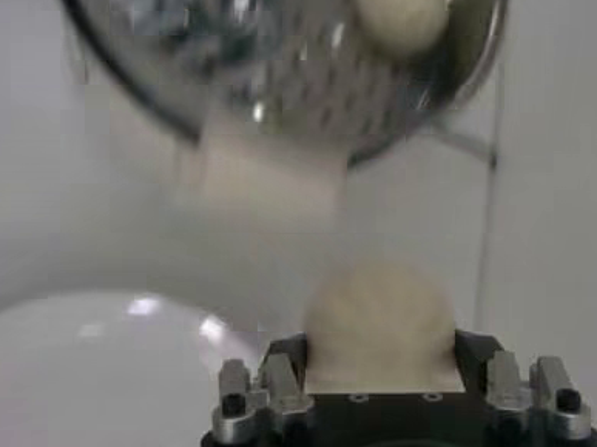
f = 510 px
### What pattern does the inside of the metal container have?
It has rows of small dark spots that look like holes.

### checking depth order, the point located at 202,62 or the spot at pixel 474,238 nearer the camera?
point located at 202,62

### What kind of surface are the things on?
A plain whitish surface

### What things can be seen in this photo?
A gripper holding a pale rounded object, a metal container with another pale round object in it, and part of a white round item.

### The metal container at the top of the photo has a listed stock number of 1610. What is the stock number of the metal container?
1610

